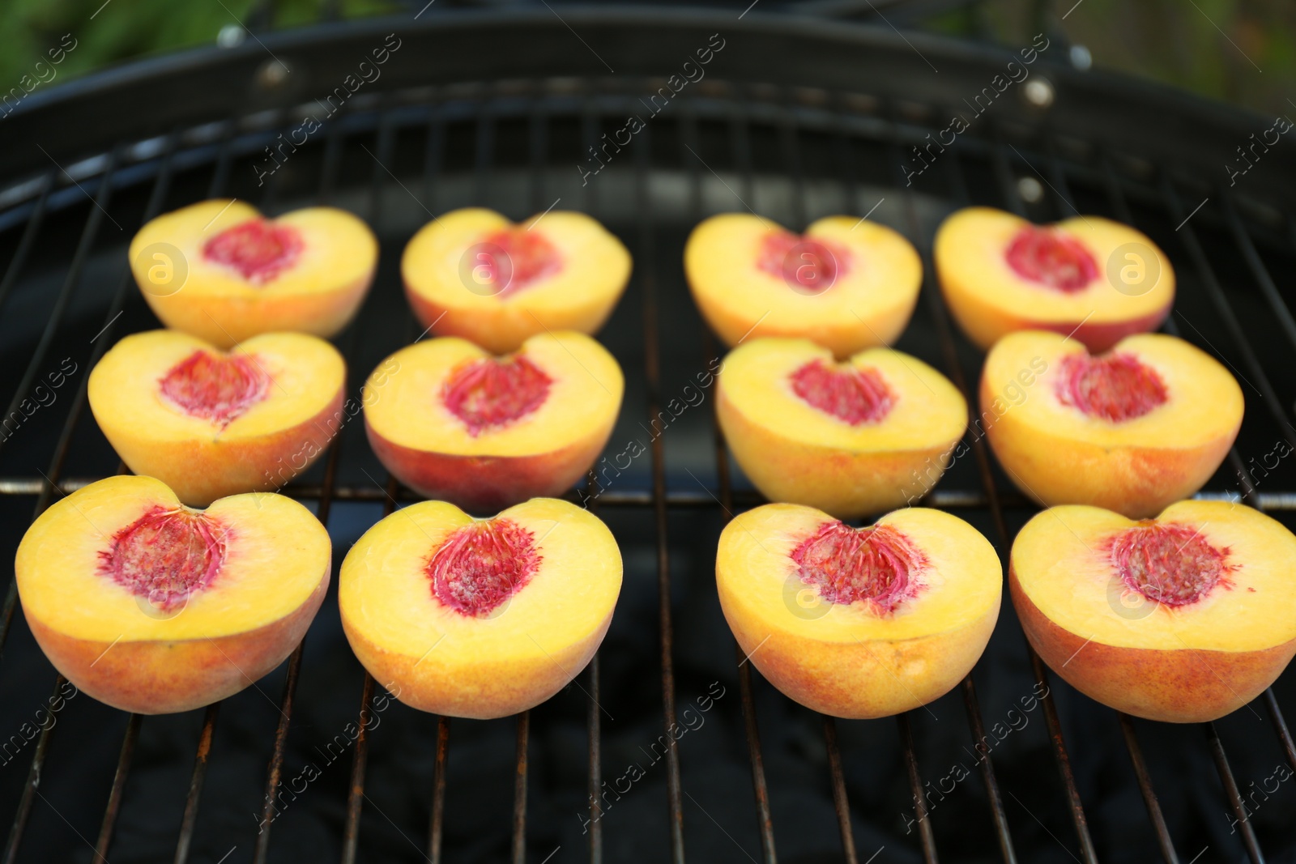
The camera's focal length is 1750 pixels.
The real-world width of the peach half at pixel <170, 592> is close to 74 mm.
